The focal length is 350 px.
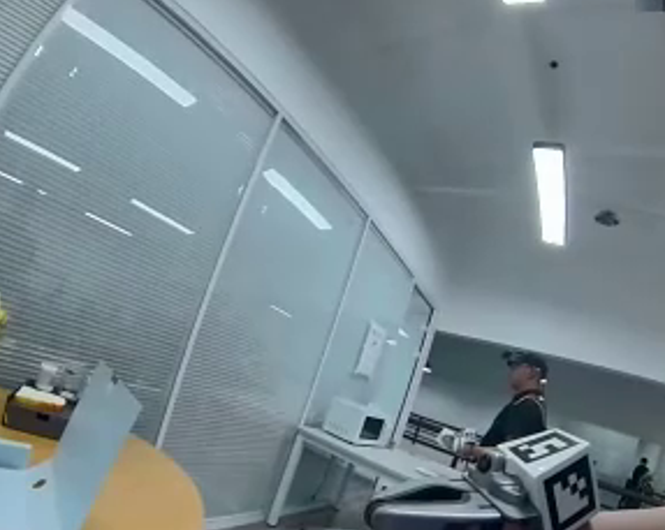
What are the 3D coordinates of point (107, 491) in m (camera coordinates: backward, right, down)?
(-0.529, -0.467, 0.455)

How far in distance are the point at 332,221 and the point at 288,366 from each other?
100.5 centimetres

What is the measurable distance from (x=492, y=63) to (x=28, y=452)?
10.043 feet

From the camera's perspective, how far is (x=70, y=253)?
1.079m

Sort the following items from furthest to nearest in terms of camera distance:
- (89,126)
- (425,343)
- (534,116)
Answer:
1. (425,343)
2. (534,116)
3. (89,126)

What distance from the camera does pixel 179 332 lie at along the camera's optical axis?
1.457 m

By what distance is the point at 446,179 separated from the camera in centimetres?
337.4

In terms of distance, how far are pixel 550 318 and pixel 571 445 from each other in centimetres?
398.8

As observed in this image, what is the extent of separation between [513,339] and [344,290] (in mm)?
2308

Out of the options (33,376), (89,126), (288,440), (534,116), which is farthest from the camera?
(534,116)

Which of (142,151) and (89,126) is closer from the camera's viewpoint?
(89,126)

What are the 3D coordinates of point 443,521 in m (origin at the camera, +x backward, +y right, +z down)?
(-0.220, 0.093, 0.194)

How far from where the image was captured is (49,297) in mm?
1011

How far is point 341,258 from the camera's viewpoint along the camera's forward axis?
2472mm

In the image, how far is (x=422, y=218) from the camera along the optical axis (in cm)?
359.6

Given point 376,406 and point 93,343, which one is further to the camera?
point 376,406

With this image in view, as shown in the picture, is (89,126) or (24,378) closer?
(24,378)

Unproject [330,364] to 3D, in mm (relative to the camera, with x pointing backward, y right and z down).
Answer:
(-2444, -9, 714)

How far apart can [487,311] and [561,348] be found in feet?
2.983

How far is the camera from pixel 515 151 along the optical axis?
2.844 metres

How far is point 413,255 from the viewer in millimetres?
3454

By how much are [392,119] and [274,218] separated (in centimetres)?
163.1

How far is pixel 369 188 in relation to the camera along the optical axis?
272.8 cm
